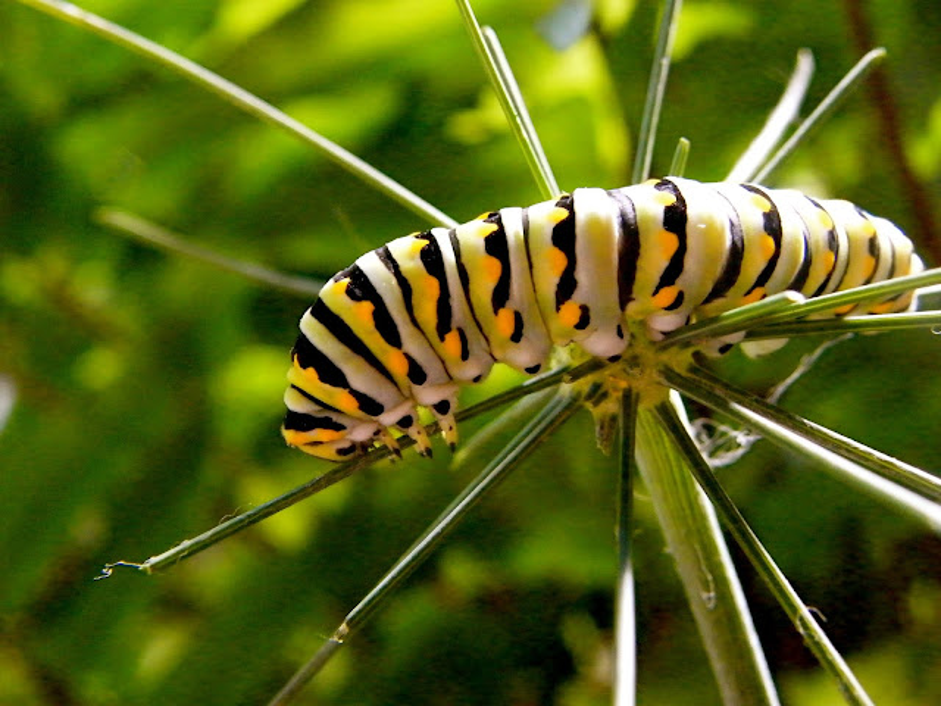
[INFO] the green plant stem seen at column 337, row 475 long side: 3.4 centimeters.
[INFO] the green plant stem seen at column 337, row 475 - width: 0.1 centimeters.
